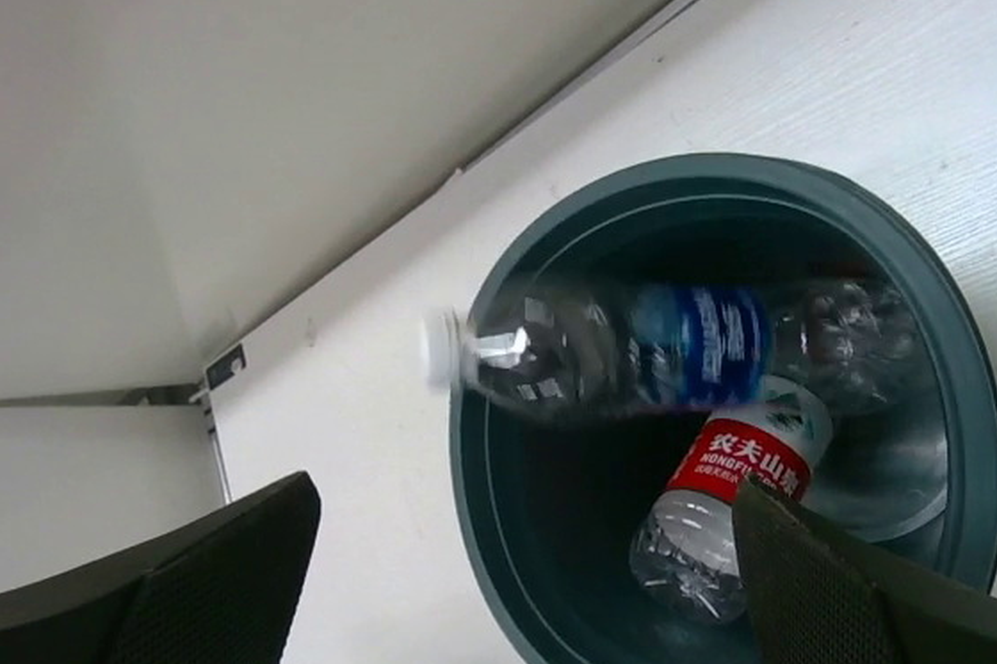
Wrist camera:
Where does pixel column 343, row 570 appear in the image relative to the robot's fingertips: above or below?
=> below
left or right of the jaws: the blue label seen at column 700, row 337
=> right
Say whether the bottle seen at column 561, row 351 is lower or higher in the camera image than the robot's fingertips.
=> higher
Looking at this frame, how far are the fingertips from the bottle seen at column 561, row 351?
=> about 15.5 centimeters
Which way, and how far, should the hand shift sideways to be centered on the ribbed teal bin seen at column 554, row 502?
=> right by 0.7 centimeters
